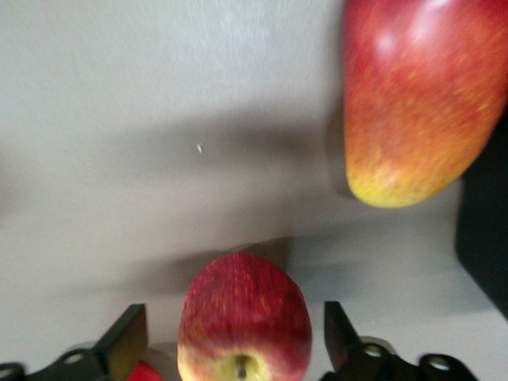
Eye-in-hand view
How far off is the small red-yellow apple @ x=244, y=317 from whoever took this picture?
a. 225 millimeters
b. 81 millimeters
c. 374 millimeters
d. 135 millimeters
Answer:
d
